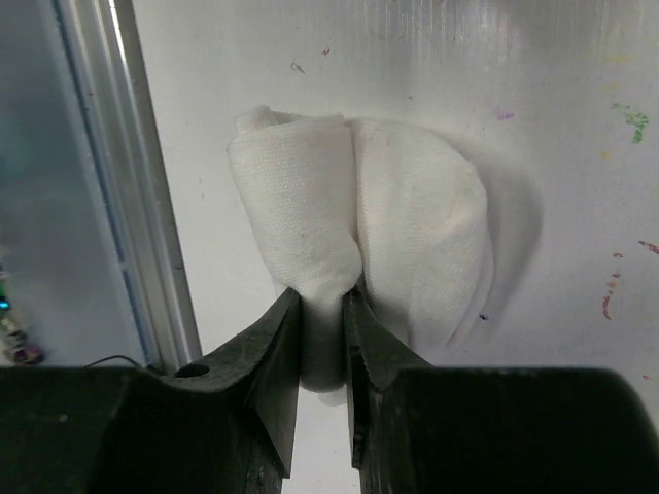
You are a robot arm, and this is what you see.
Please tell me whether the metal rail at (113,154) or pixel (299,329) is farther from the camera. The metal rail at (113,154).
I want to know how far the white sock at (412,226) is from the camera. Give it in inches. ~4.5 inches.
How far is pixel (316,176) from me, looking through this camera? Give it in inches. ~4.7 inches.
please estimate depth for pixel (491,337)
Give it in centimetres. ~13.2 centimetres.
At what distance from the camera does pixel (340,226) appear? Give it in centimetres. ~12.6 centimetres.
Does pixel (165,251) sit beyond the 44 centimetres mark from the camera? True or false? False.
